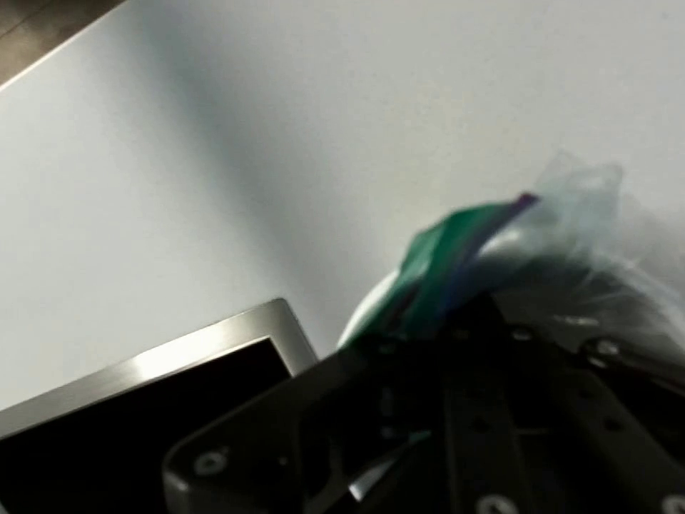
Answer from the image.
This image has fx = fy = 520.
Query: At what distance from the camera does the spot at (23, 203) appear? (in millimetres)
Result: approximately 285 millimetres
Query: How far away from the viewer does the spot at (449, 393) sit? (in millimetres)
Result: approximately 97 millimetres
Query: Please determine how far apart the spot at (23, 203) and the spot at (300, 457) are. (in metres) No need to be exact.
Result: approximately 0.26 metres
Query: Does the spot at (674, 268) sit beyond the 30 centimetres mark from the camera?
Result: no
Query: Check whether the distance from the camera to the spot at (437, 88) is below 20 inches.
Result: yes
